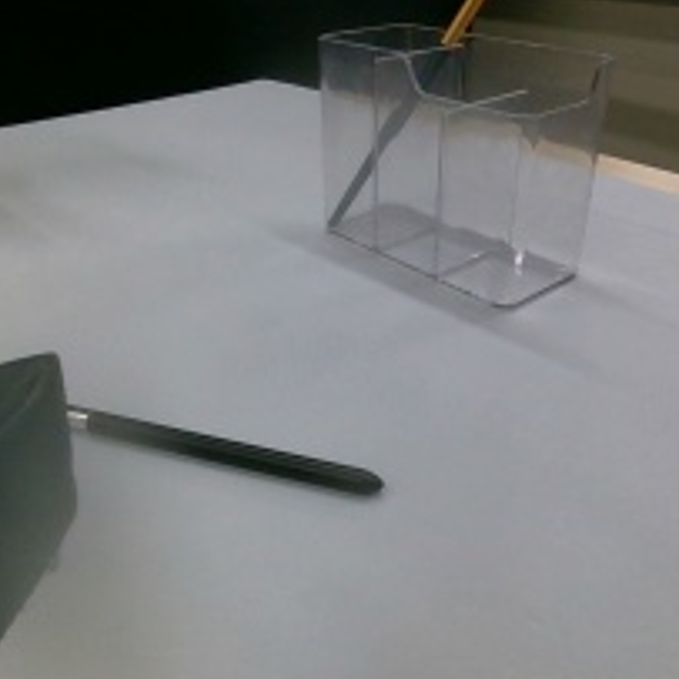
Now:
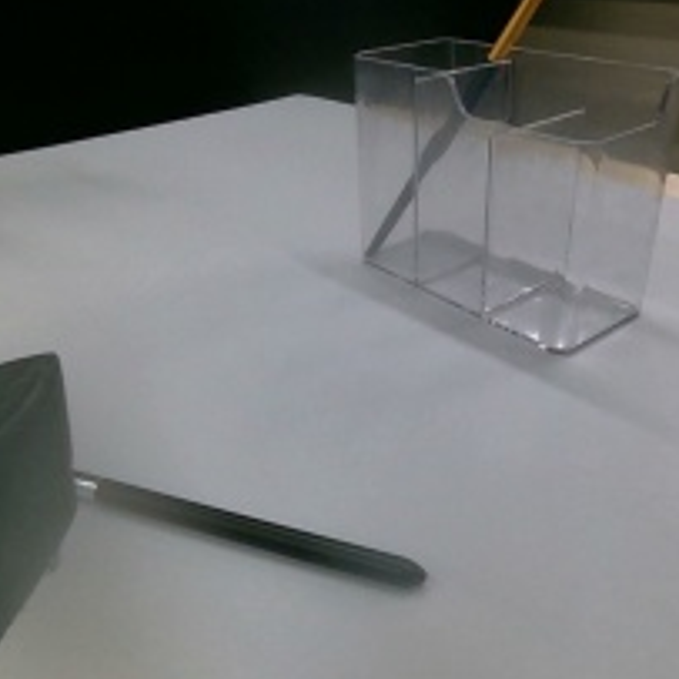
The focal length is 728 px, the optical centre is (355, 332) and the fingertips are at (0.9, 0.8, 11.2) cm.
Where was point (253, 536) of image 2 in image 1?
[224, 454]
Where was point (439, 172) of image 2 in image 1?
[396, 147]
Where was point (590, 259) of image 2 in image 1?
[531, 227]
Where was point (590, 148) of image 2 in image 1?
[529, 127]
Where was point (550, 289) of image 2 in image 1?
[496, 254]
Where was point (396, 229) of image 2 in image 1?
[357, 200]
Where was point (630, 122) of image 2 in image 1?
[566, 100]
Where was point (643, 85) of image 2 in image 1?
[579, 68]
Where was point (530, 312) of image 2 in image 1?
[478, 274]
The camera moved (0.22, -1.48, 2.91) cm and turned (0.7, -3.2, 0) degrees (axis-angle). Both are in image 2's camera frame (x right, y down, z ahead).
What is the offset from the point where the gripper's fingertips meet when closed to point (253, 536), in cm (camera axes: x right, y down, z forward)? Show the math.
Match in image 1: (224, 454)
Lens distortion: small
With the camera's turn undone = (224, 454) rotated by (-0.7, 3.2, 0) degrees = (265, 462)
Disparity in y = 462 - 536 = -74 px
Pixels from centre = 462 - 332 = 130 px
Depth = (focal length * move down - pixels from centre * move ahead) / disparity = (728 * (-1.48) - 130 * 2.91) / (-74) = (-1077.44 - 378.3) / (-74) = -1455.74 / (-74) = 19.7 cm
Right of the camera = (x - centre x) * depth / focal length = (253 - 355) * 19.7 / 728 = -2.8 cm
Down from the camera = (y - centre y) * depth / focal length = (536 - 332) * 19.7 / 728 = 5.5 cm
Offset = (right, down, depth) - fingertips = (-2.8, 5.5, 19.7) - (0.9, 0.8, 11.2) = (-3.7, 4.7, 8.5) cm
Between the fingers? no
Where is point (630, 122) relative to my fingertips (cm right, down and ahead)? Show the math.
Match in image 1: (566, 100)
Lens distortion: small
With the camera's turn undone = (566, 100) rotated by (-0.7, 3.2, 0) degrees = (610, 106)
Disparity in x = 610 - 630 = -20 px
Pixels from centre = 610 - 355 = 255 px
Depth = (focal length * move right - pixels from centre * move ahead) / disparity = (728 * 0.22 - 255 * 2.91) / (-20) = (160.16 - 742.05) / (-20) = -581.89 / (-20) = 29.1 cm
Right of the camera ~ 11.1 cm
Down from the camera ~ -8.5 cm
Offset = (right, down, depth) - fingertips = (11.1, -8.5, 29.1) - (0.9, 0.8, 11.2) = (10.2, -9.3, 17.9) cm
Between the fingers? no
